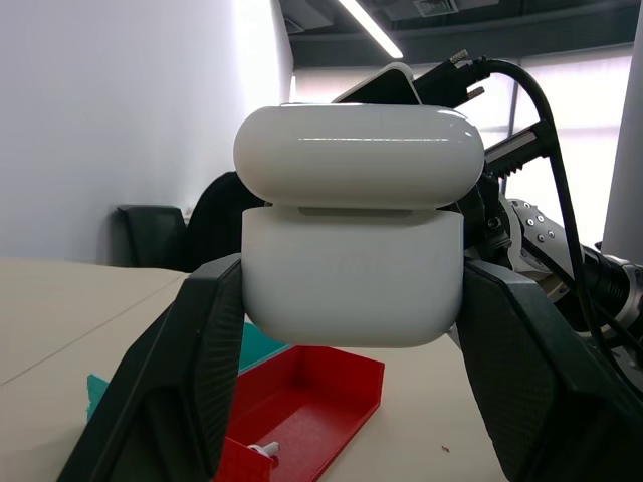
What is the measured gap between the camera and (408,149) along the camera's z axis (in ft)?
0.249

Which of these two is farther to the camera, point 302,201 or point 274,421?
point 274,421

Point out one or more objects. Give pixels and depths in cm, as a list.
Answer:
- hinged lid (358, 156): 7.6 cm

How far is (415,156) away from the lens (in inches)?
2.99

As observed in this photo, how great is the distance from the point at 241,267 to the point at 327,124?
0.037 metres

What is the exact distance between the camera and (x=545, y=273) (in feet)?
0.816

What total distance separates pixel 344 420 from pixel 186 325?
26.0cm

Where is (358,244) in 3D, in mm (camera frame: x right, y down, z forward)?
(8, 0, 86)

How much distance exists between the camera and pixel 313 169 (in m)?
0.077

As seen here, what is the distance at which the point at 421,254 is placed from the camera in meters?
0.085

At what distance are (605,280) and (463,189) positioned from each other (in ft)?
0.812

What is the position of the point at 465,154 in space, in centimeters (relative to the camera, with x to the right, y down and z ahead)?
(2.8, -1.7, 7.6)

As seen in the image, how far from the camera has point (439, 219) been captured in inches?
3.36

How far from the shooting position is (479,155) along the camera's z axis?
0.078 m

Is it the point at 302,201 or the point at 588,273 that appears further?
the point at 588,273

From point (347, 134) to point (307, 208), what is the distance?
19mm

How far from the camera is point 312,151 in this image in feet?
0.251

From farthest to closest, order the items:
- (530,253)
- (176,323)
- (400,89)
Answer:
(530,253) > (400,89) > (176,323)
